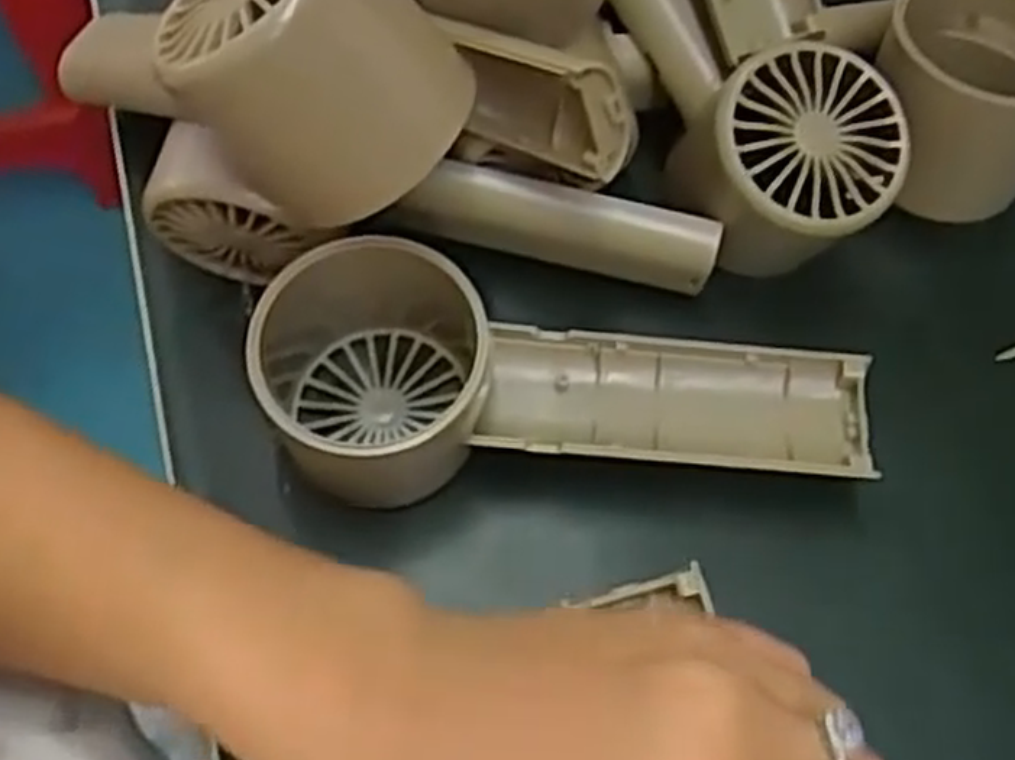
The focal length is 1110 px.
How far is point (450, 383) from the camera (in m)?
0.27
